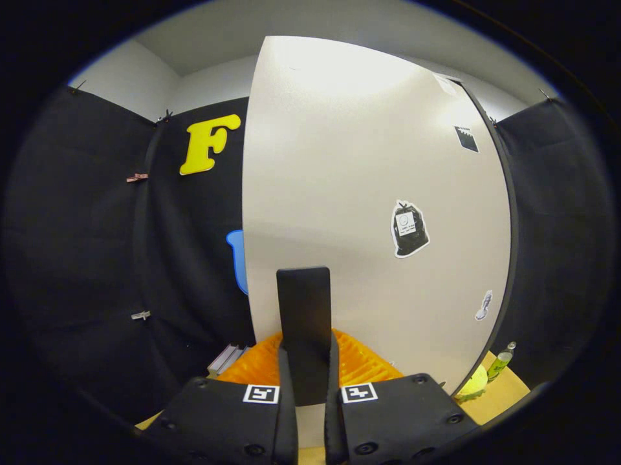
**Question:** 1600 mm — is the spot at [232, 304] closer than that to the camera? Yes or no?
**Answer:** yes

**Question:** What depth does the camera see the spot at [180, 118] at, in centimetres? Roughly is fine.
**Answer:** 72 cm

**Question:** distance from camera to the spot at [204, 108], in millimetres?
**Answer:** 708 mm

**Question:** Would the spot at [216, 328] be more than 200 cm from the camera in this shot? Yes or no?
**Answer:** no

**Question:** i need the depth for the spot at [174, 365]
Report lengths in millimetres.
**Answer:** 644 mm

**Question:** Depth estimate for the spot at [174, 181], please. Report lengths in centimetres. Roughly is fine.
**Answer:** 72 cm

